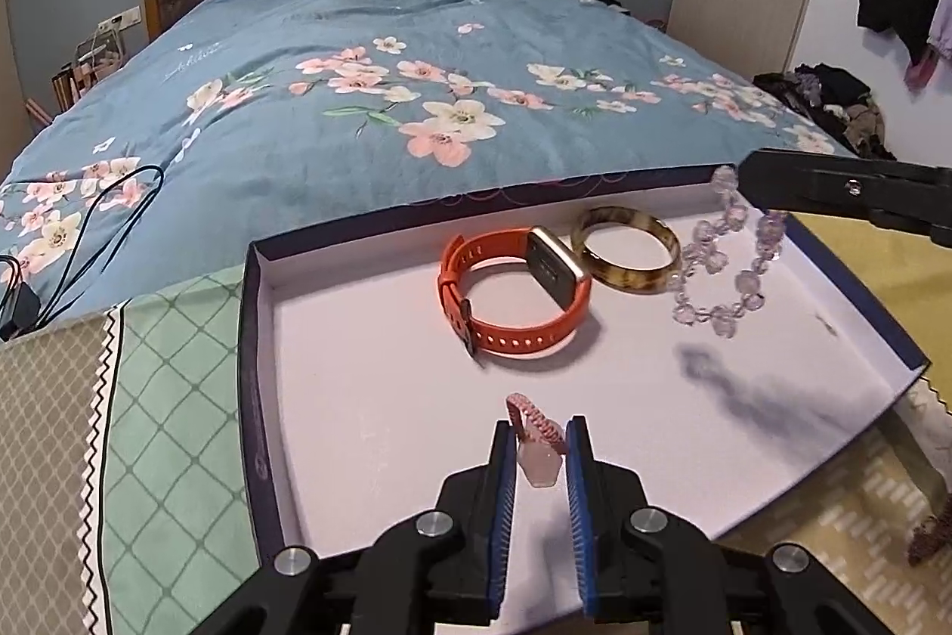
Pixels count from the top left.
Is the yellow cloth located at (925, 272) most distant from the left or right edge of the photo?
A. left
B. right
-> A
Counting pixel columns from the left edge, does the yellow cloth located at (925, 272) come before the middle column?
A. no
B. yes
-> A
